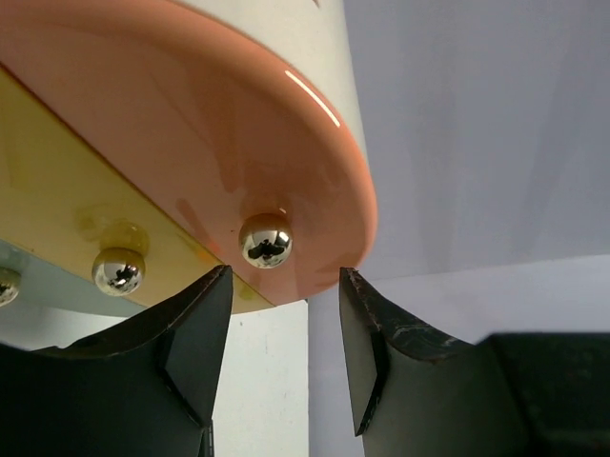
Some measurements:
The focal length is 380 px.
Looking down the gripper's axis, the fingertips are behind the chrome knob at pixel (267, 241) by 0.013 meters.
